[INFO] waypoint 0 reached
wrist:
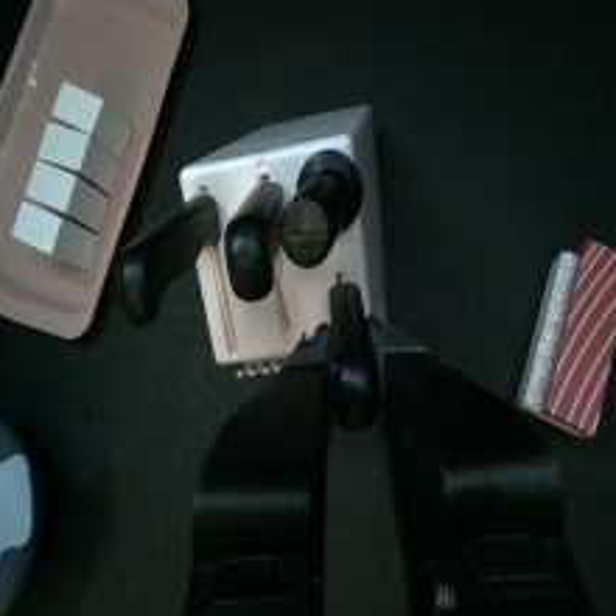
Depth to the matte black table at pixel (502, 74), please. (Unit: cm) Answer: 26.6 cm
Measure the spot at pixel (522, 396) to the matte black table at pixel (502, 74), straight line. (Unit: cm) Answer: 15.0 cm
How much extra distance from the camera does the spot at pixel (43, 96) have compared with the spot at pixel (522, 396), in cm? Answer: 12.2 cm
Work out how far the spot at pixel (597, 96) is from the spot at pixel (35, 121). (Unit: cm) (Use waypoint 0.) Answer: 40.2 cm
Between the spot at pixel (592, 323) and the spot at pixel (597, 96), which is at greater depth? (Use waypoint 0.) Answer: The spot at pixel (597, 96)
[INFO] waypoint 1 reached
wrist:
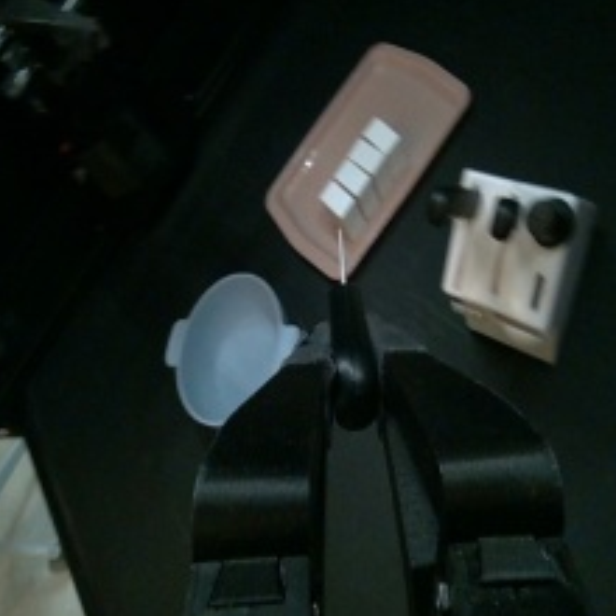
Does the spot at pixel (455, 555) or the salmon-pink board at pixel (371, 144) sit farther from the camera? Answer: The salmon-pink board at pixel (371, 144)
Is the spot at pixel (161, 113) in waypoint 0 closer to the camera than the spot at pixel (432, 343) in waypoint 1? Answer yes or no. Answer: Yes
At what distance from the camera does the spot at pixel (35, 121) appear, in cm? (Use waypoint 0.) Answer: 35.1 cm
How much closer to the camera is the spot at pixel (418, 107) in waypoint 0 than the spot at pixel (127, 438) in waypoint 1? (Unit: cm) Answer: 23.5 cm
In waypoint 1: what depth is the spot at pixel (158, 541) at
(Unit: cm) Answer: 45.0 cm
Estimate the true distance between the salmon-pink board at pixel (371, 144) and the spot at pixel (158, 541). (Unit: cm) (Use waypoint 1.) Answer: 37.0 cm
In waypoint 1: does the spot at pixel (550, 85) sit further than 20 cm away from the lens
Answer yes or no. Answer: Yes
